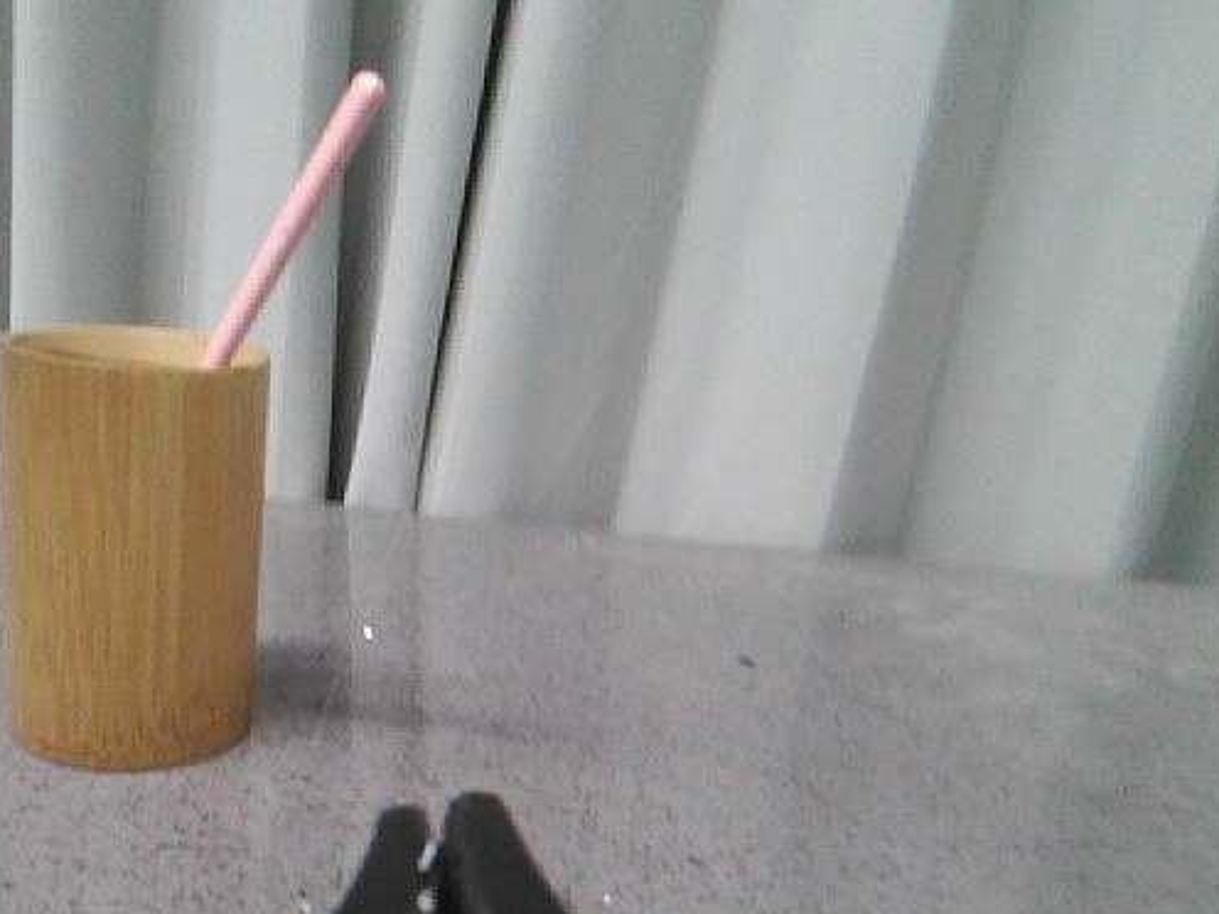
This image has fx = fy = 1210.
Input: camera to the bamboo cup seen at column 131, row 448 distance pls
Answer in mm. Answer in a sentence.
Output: From the lens, the bamboo cup seen at column 131, row 448 is about 339 millimeters away.
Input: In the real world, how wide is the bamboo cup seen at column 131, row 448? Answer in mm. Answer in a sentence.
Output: The bamboo cup seen at column 131, row 448 has a width of 75 millimeters.
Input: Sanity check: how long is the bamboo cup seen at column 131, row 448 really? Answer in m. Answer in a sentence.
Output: The span of the bamboo cup seen at column 131, row 448 along its longest direction is 0.147 meters.
